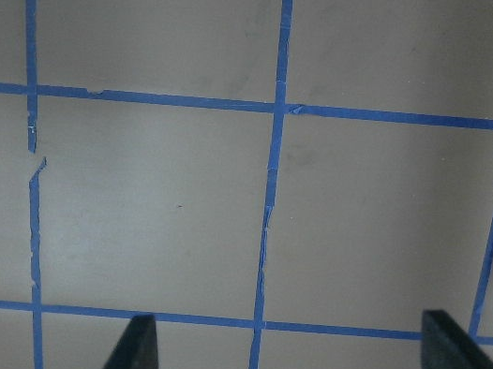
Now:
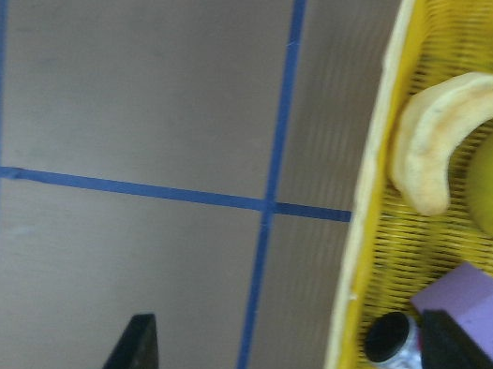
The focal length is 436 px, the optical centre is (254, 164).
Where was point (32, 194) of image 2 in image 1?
[310, 127]
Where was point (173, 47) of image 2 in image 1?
out of view
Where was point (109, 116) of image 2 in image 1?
[382, 54]
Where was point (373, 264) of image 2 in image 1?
out of view
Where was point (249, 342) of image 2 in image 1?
[492, 248]
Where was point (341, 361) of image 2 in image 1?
out of view
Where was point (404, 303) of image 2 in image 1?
out of view
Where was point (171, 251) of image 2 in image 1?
[429, 171]
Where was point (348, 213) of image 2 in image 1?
out of view
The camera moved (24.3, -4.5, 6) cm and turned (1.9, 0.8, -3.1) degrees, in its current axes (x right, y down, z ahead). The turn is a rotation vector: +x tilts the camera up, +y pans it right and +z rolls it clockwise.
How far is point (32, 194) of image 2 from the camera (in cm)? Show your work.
Match in image 1: (310, 127)
Lens distortion: small
With the camera's turn undone = (310, 127) rotated by (-1.9, -0.8, 3.1) degrees = (305, 144)
Disparity in x = 305 − 32 = 273 px
Pixels from centre = 305 − 254 = 51 px
Depth = (focal length × move right − pixels from centre × move ahead) / disparity = (436 × 24.3 − 51 × 6) / 273 = (10594.8 − 306) / 273 = 10288.8 / 273 = 37.7 cm
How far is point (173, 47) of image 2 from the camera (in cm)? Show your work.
Match in image 1: out of view, so can't triangulate
Depth ≈ 35.4 cm
